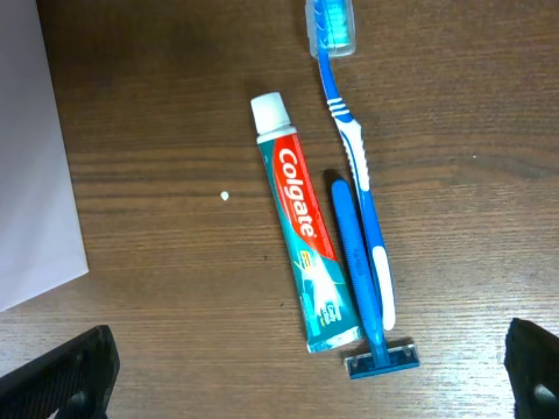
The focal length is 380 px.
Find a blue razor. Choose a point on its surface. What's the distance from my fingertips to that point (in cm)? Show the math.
Where the fingertips would meet: pixel (296, 346), depth ≈ 9.5 cm
Blue razor: pixel (387, 360), depth ≈ 21.5 cm
Ahead = object depth − fingertip depth = 21.5 − 9.5 = 12.0 cm
Right of the fingertips ≈ 5.2 cm
Down from the fingertips ≈ 5.2 cm
Total distance = √(ahead² + right² + down²) = √(12.0² + 5.2² + 5.2²) = 14.1 cm
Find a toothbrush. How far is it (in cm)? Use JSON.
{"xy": [332, 21], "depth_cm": 19.0}
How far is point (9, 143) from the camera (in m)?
0.184
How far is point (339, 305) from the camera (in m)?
0.209
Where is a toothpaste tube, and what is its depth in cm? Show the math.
Pixel: (330, 315)
Opposite edges: (274, 93), (336, 346)
Size in pixels = √((336 − 274)² + (346 − 93)²) = 260 px
True size ≈ 14.3 cm
Distance = focal length × true size / size in pixels = 380 × 14.3 / 260 = 20.9 cm
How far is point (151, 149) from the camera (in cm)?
22.1
